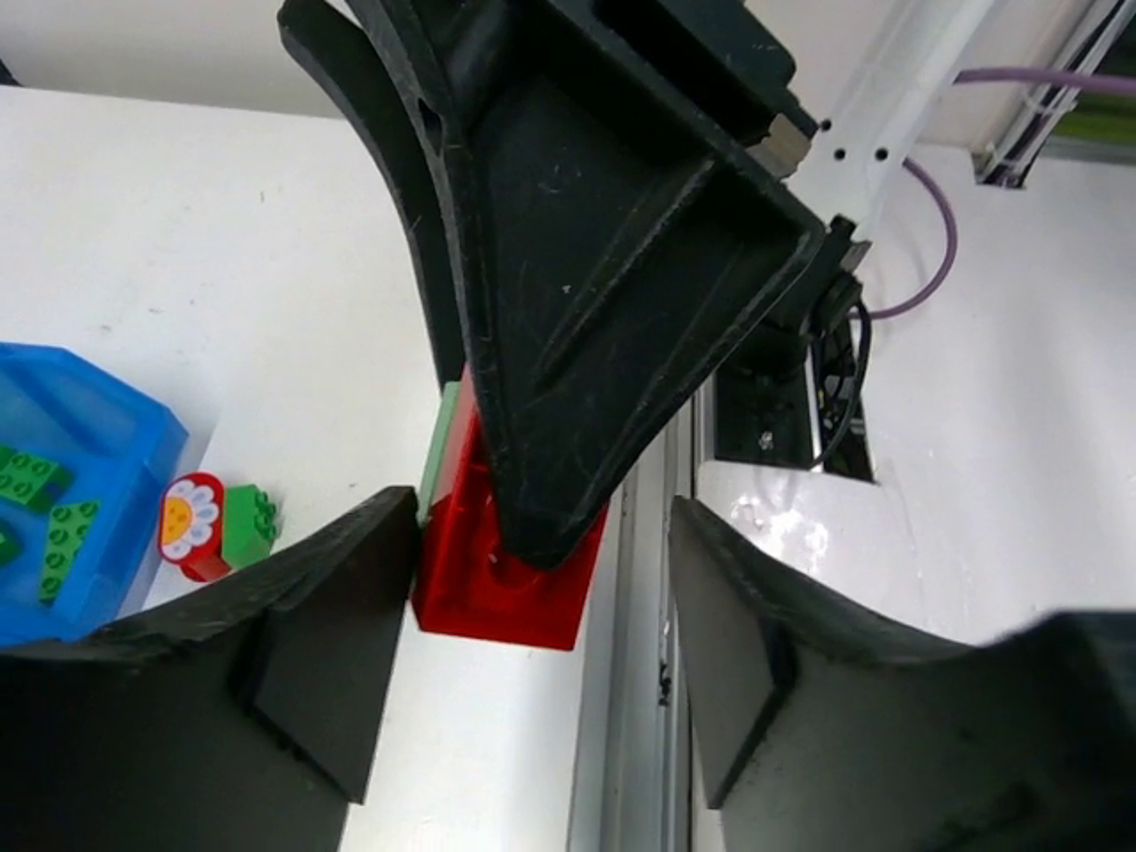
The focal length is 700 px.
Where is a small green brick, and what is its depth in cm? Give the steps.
Location: (251, 520)
Endpoints: (224, 528), (277, 528)
Size in pixels = 277 - 224 = 53 px
True size ≈ 3.3 cm
Depth = focal length · true size / size in pixels = 700 · 3.3 / 53 = 43.6 cm
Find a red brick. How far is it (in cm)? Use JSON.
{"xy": [506, 568], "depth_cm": 13.5}
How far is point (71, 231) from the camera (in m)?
0.595
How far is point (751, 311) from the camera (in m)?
0.123
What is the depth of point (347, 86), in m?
0.150
